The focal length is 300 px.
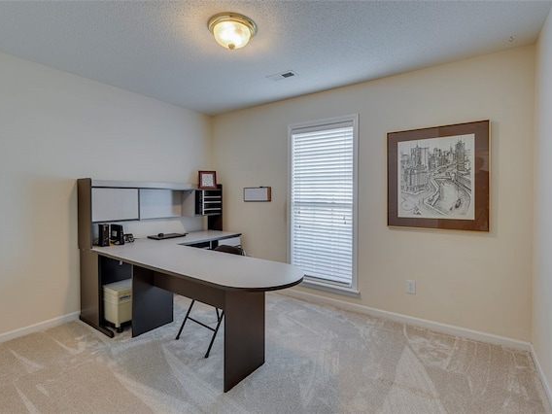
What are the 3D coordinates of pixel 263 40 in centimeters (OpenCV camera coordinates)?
(-10, -133, 239)

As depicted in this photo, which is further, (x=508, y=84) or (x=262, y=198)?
(x=262, y=198)

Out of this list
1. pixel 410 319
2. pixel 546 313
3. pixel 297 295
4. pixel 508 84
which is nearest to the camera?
pixel 546 313

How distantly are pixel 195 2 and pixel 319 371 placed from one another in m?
2.70

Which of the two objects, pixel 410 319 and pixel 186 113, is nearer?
pixel 410 319

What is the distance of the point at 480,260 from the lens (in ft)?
8.92

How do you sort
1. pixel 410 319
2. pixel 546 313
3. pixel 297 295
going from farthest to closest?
pixel 297 295 → pixel 410 319 → pixel 546 313

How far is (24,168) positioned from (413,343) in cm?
388

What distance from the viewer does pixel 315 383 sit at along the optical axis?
210 cm

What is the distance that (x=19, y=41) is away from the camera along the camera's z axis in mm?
2396

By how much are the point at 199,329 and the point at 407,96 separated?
10.1 feet

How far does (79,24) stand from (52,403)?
2603 millimetres

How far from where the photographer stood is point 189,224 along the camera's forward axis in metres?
4.34

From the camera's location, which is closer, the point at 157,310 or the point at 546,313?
the point at 546,313

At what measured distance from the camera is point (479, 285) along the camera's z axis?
8.97 feet

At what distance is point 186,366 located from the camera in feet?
7.42

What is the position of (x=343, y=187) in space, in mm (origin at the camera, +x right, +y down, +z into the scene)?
(775, -230, 3467)

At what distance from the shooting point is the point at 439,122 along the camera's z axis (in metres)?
2.86

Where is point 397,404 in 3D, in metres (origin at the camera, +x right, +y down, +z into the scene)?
(0.76, 1.24, 1.89)

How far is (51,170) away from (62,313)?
146cm

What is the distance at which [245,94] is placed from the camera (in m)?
3.67

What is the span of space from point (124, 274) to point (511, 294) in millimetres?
3780

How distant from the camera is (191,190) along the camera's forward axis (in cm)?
413
